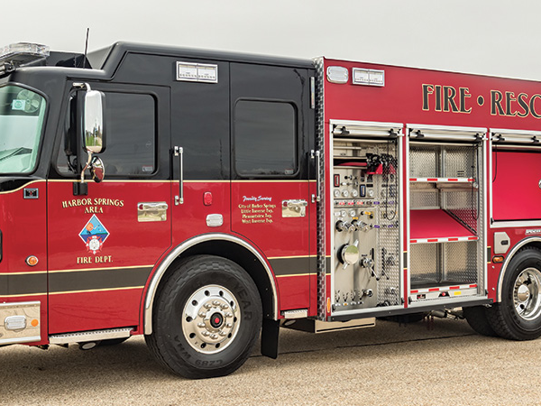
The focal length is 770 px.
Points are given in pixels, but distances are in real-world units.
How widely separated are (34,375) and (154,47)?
124 inches

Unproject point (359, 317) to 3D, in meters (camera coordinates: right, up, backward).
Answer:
(0.88, -1.13, -7.66)

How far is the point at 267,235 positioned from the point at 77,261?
5.87 feet

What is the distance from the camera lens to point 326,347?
338 inches

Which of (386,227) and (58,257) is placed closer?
(58,257)

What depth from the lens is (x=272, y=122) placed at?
726 centimetres

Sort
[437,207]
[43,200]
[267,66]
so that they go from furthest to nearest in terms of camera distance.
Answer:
[437,207], [267,66], [43,200]

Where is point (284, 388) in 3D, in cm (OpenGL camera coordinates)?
(12, -157, -656)

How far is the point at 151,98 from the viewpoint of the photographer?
660 centimetres

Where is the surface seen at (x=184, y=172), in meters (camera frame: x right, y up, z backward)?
(-0.75, 0.26, -6.69)

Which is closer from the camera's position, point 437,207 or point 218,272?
point 218,272

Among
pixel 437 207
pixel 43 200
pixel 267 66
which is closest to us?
pixel 43 200

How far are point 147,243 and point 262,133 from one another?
5.04 feet

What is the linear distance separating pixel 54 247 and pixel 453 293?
14.7 feet

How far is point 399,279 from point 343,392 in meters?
1.94

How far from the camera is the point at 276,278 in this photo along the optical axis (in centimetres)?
719

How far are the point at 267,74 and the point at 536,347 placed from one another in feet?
14.4

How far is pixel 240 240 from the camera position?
697 centimetres

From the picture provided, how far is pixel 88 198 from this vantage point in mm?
6254

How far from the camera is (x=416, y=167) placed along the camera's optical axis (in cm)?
862

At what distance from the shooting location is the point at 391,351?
330 inches

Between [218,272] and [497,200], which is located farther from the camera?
[497,200]

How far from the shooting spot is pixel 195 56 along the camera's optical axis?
6.84 meters
